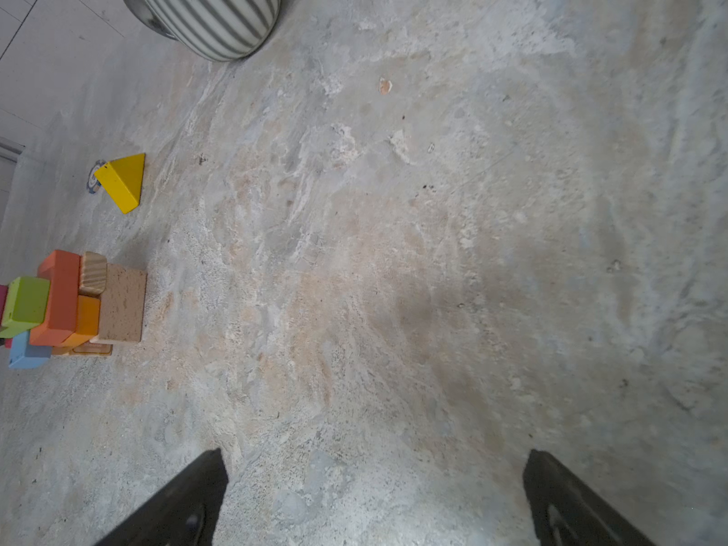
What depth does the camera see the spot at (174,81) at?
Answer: Roughly 34.0 centimeters
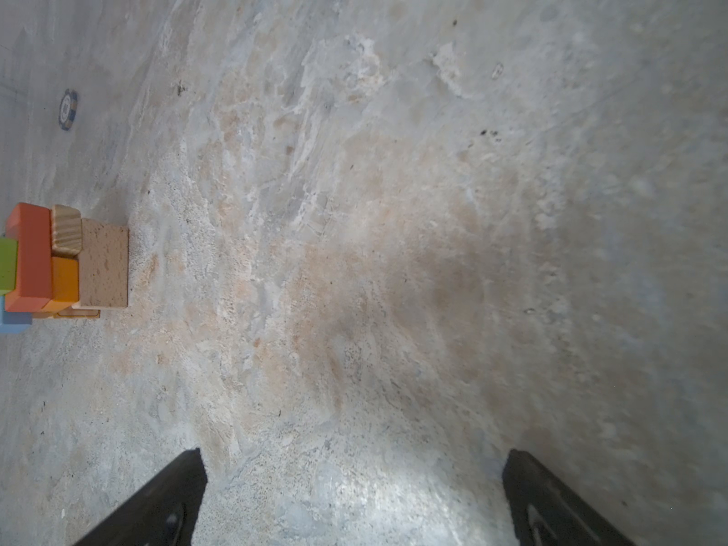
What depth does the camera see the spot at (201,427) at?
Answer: Roughly 17.1 centimeters
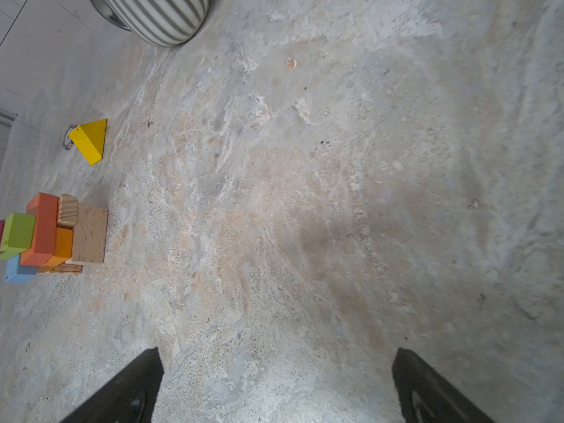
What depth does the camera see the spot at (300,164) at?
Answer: Roughly 16.2 centimeters
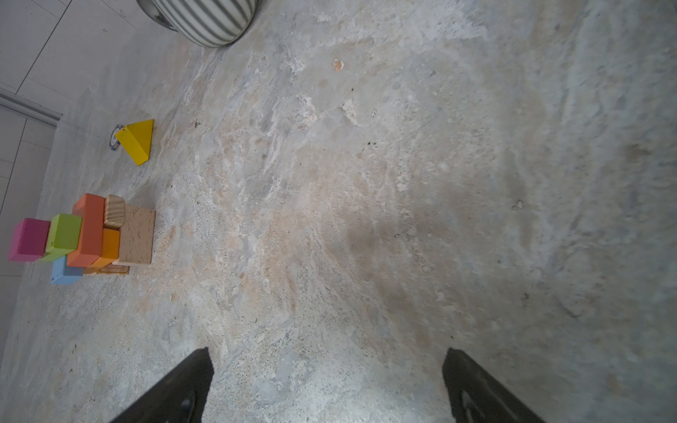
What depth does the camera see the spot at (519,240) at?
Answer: Roughly 10.8 centimeters
